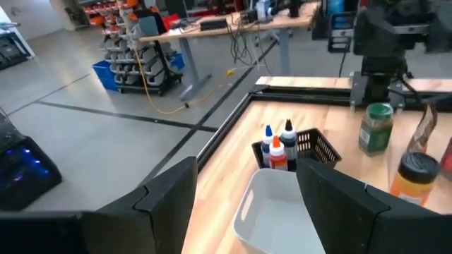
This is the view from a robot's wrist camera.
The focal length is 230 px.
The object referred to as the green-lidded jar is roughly 11.3 centimeters long.
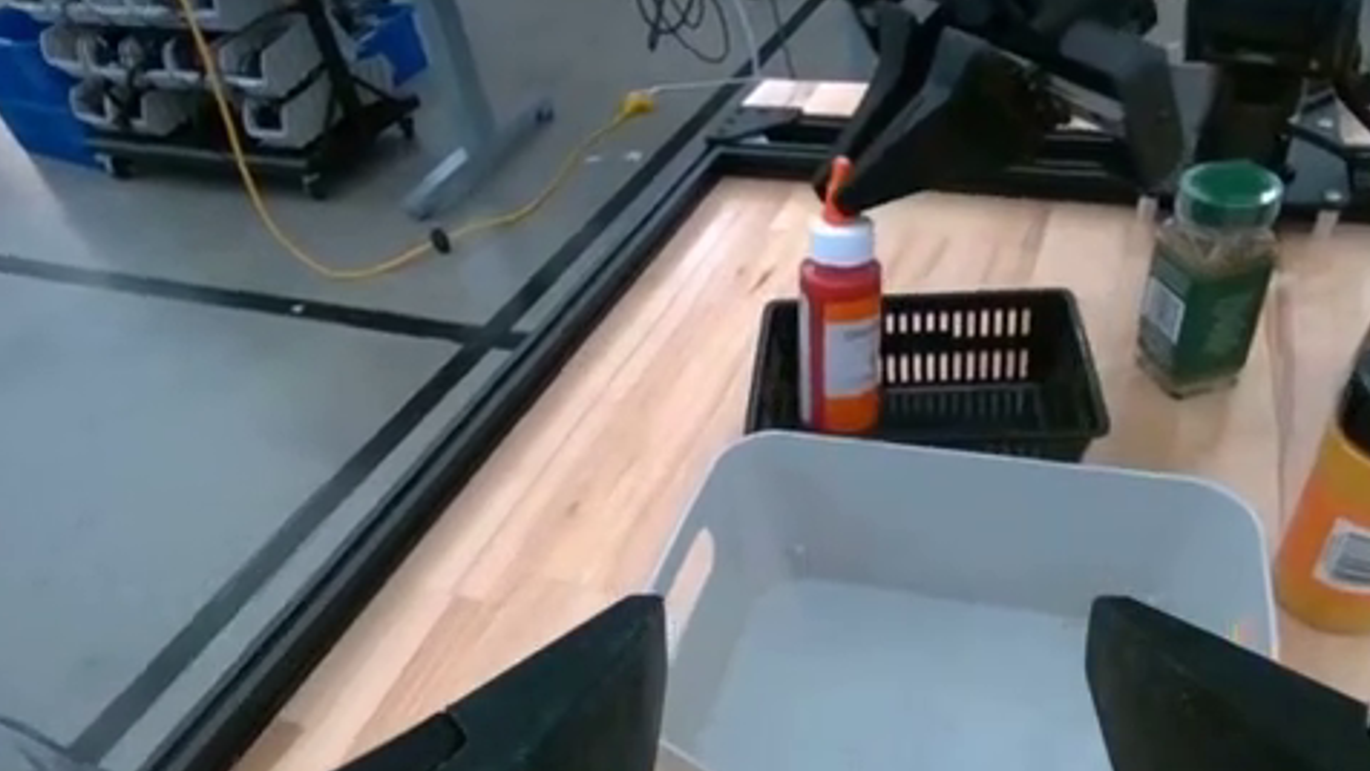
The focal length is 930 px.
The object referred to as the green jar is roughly 11.3 centimeters long.
